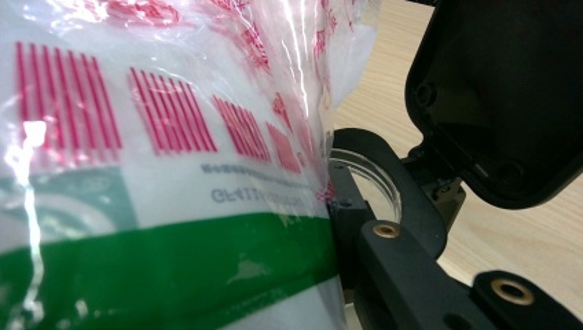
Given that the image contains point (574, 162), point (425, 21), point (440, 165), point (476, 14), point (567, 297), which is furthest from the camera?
point (425, 21)

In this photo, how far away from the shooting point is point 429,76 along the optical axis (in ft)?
0.412

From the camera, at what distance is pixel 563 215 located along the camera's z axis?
0.651 ft

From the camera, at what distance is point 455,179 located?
11.5 centimetres

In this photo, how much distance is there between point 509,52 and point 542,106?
2.0 centimetres

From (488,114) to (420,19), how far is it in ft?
1.342

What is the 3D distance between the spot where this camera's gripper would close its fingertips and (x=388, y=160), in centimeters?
3.9

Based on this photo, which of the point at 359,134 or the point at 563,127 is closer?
the point at 563,127

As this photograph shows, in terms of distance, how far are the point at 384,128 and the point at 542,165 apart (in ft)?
0.618

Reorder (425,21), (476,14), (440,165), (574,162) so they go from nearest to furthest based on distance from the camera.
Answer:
(574,162) → (476,14) → (440,165) → (425,21)

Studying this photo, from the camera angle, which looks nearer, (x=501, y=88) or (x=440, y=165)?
(x=501, y=88)

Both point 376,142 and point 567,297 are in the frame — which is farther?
point 567,297

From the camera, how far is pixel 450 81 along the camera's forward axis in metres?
0.116

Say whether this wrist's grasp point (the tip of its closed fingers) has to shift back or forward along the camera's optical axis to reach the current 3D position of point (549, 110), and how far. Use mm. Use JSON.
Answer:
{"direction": "back", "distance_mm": 30}

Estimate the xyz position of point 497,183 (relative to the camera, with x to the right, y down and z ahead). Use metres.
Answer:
(0.069, 0.006, 0.100)

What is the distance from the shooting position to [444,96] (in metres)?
0.120

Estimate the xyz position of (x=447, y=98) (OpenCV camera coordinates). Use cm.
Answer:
(6.2, -2.6, 11.8)

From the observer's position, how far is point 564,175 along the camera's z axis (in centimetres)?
8.0

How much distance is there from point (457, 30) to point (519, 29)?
24mm

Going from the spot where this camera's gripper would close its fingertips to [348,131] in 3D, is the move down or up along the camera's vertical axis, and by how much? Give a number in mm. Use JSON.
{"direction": "up", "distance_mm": 22}

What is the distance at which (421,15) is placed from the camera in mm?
449

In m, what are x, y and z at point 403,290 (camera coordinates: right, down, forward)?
(0.020, 0.022, 0.052)

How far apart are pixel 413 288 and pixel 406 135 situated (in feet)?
0.749

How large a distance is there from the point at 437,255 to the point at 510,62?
6.3 cm

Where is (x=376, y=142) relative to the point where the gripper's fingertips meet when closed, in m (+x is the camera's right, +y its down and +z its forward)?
(0.029, -0.017, 0.022)

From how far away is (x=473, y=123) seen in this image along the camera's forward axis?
4.23 inches

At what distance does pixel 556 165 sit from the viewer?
3.21 inches
